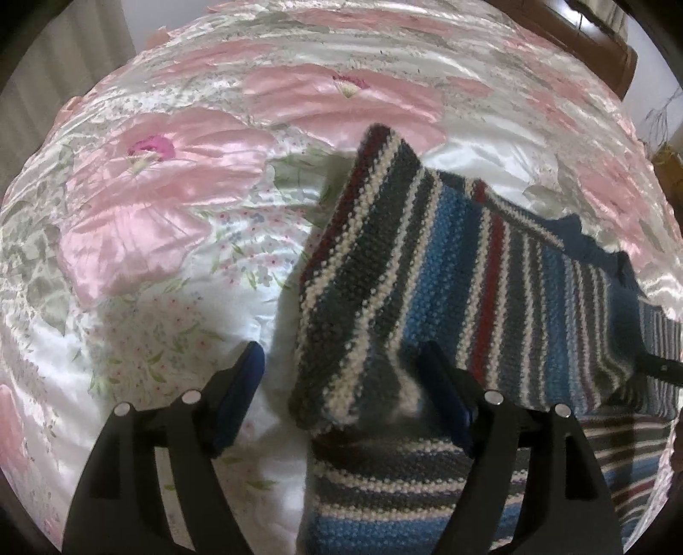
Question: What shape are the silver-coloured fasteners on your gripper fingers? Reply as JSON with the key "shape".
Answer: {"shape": "round"}

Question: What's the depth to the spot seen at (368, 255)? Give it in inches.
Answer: 5.1 inches, roughly.

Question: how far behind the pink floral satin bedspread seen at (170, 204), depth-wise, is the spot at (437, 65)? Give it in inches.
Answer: Estimated 5.2 inches.

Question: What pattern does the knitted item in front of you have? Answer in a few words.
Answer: Multicoloured stripes

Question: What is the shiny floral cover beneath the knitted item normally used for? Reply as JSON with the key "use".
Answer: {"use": "covering a bed"}

